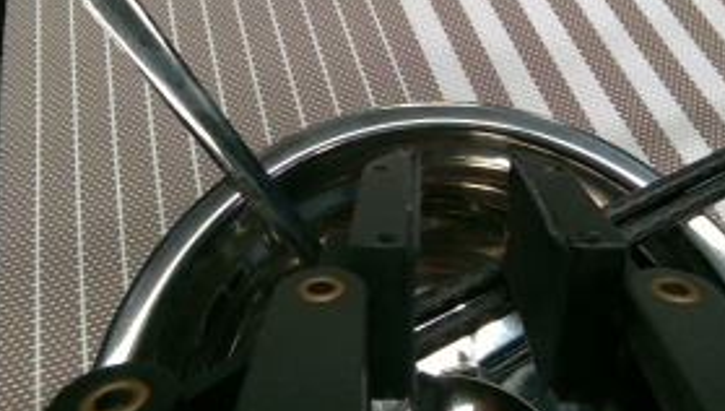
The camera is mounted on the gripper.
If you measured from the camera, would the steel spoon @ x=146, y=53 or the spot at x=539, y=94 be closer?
steel spoon @ x=146, y=53
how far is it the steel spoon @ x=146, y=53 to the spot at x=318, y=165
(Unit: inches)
1.7
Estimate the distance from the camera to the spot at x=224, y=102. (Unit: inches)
8.1
